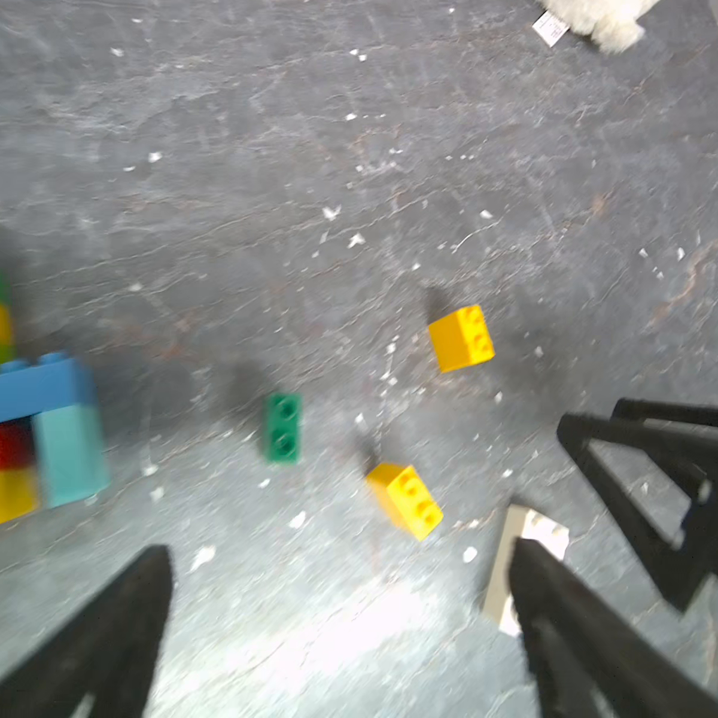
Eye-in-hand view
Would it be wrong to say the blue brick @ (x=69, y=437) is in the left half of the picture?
no
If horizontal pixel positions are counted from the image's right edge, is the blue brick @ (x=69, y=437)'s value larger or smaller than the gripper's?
larger
